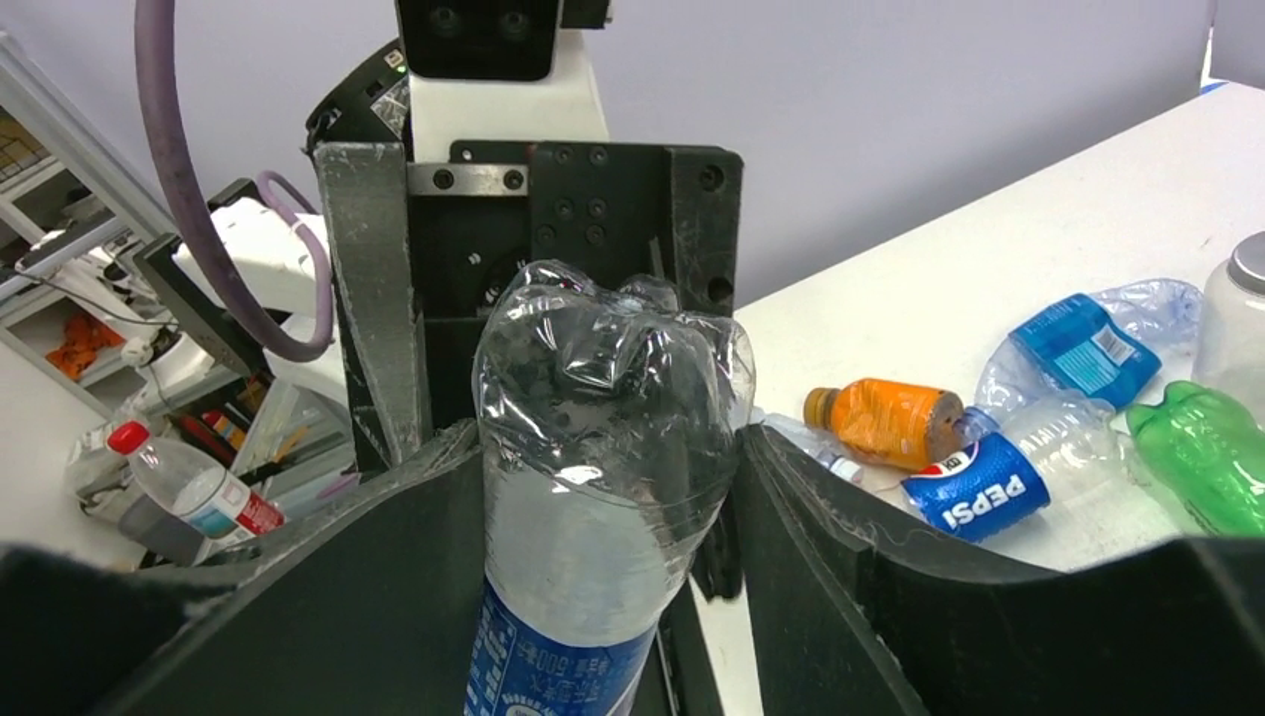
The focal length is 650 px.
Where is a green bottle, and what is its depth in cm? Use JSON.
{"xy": [1197, 433], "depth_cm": 38.3}
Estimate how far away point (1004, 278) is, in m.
0.609
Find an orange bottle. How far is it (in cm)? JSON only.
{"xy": [889, 418], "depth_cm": 48.7}
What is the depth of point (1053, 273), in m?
0.588
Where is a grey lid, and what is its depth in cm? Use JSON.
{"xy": [1244, 267], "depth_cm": 36.8}
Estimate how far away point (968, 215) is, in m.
0.693
